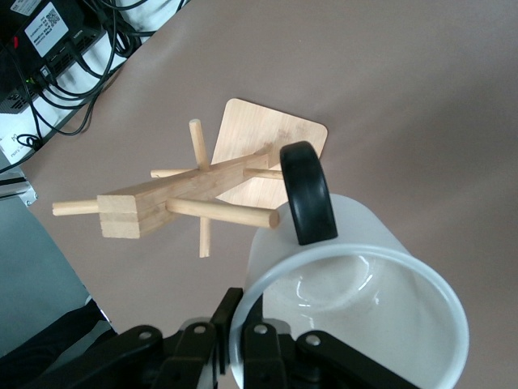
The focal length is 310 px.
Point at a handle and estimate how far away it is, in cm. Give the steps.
Location: (304, 178)
Edge pixels: (296, 142), (319, 240)
Span in the image = √((319 − 296)² + (240 − 142)²) = 101 px
Physical span ≈ 4.1 cm
Distance = focal length × physical span ÷ span in the image = 310 × 4.1 ÷ 101 = 12.6 cm
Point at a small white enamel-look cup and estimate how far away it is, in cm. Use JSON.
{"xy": [354, 287], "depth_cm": 20.4}
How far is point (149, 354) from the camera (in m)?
0.105
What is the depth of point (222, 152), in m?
0.496
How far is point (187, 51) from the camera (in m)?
0.487
